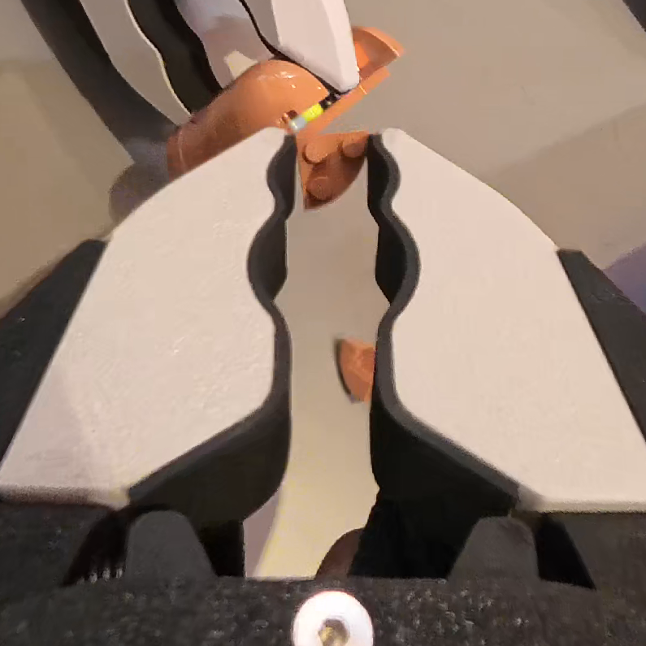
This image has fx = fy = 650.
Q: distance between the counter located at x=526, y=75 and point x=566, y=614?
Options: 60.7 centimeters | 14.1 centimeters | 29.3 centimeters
29.3 centimeters

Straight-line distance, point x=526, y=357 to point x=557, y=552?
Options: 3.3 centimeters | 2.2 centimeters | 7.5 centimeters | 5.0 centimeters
2.2 centimeters

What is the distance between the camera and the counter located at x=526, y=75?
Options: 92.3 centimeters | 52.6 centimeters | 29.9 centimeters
29.9 centimeters

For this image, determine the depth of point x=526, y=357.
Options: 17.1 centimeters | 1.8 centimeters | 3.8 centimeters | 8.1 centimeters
8.1 centimeters

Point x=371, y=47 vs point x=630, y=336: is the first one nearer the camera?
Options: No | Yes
No

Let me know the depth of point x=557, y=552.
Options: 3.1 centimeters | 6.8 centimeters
6.8 centimeters

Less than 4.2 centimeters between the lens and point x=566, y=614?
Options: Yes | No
No

